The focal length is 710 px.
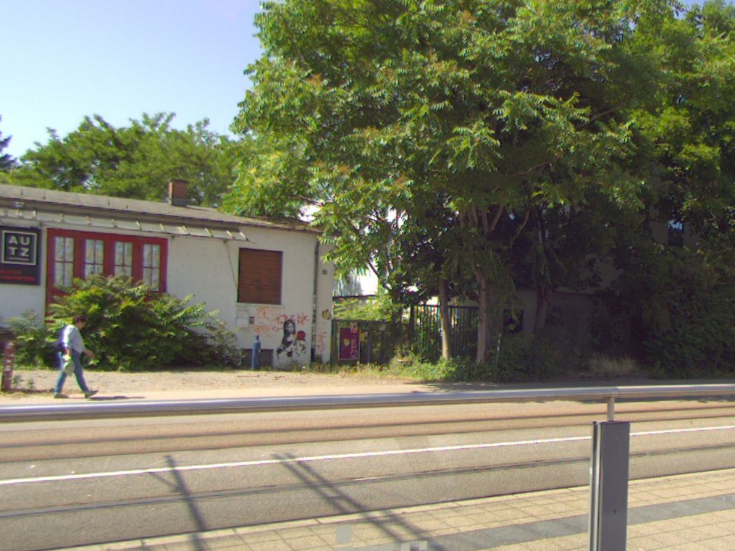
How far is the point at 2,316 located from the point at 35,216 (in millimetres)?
2891

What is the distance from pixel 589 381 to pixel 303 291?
9502 millimetres

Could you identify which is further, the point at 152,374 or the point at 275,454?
the point at 152,374

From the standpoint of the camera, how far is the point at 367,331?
78.9ft

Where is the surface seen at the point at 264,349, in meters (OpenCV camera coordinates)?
(-3.15, 2.24, 22.74)

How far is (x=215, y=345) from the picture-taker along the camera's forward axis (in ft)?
66.8

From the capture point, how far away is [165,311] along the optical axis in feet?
65.4

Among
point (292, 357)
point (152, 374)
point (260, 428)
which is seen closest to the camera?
point (260, 428)

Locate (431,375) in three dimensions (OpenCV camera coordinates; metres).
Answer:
(1.73, 2.58, 18.89)

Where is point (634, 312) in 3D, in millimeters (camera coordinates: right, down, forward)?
(8696, 1119, 22382)

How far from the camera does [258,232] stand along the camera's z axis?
74.6ft

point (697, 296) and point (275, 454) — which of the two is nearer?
point (275, 454)

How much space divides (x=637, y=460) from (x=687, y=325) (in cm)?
1625

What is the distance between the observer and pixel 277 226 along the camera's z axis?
23.0 meters

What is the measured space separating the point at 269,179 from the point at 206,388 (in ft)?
31.7

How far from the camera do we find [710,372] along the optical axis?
866 inches

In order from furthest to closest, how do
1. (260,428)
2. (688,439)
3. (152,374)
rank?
(152,374), (260,428), (688,439)

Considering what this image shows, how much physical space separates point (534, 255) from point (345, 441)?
12.9 metres

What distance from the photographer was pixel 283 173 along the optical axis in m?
24.3

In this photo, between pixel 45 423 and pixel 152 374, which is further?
pixel 152 374

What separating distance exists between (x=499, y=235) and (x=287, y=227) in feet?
23.3

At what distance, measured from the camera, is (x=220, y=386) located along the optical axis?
15.9m

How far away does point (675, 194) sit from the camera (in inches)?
1019
